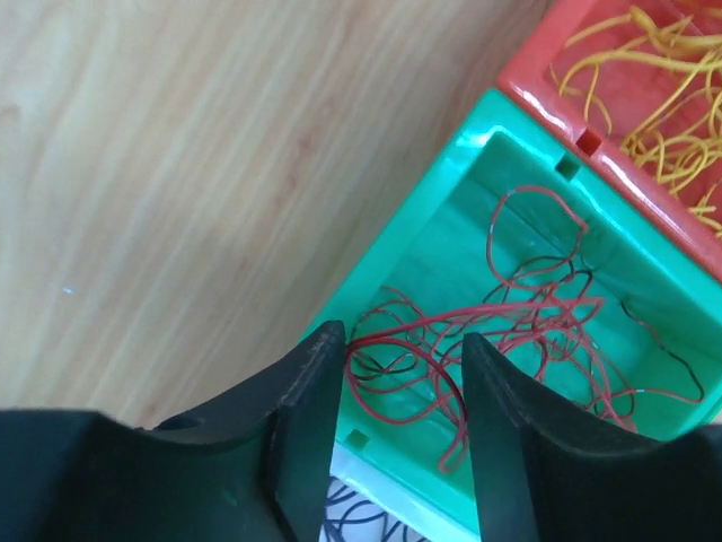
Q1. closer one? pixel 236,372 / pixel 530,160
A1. Pixel 530,160 is the nearer one.

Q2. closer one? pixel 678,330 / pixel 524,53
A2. Pixel 524,53 is the nearer one.

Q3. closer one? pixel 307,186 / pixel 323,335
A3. Pixel 323,335 is the nearer one.

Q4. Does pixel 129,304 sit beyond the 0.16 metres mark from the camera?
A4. yep

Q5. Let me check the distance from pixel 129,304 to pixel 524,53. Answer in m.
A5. The distance is about 0.196 metres.

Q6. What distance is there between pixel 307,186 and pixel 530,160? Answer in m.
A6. 0.109 metres or so.

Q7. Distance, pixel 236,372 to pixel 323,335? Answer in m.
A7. It comes to 0.124 metres.

